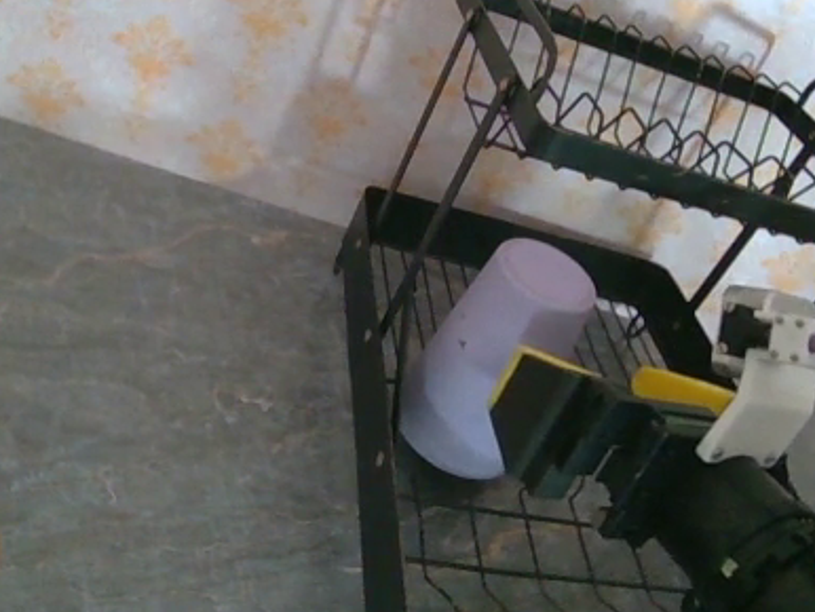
From the end effector fingertips to the dish rack at (x=499, y=600) it is 0.394 m.
